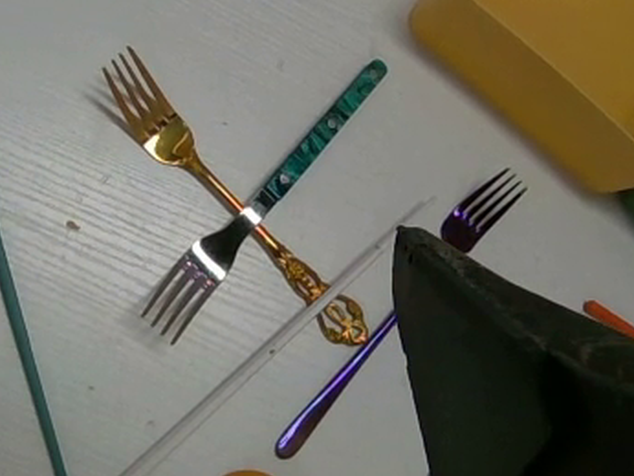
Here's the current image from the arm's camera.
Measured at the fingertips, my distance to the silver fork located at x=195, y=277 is 0.23 metres.
